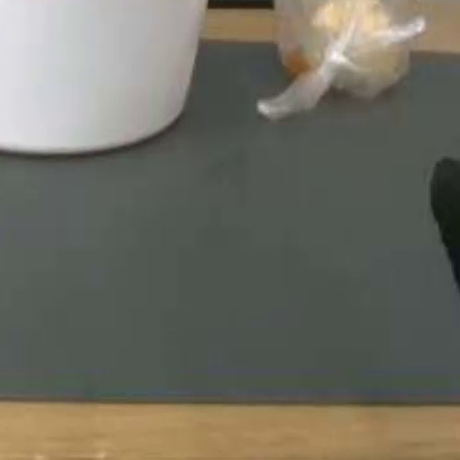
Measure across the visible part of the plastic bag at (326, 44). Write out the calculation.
Real size ≈ 9.4 cm
Edge pixels: (277, 37), (408, 56)
Size in the image = √((408 - 277)² + (56 - 37)²) = 132 px
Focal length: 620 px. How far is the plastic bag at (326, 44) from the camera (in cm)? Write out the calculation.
Distance from the camera = focal length · real size / size in the image = 620 · 9.4 / 132 = 44.2 cm
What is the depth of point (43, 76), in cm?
32.2
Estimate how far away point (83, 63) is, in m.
0.323
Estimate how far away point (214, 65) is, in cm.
49.7
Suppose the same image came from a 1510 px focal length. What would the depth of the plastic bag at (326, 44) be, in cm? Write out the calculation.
Distance from the camera = focal length · real size / size in the image = 1510 · 9.4 / 132 = 107.5 cm
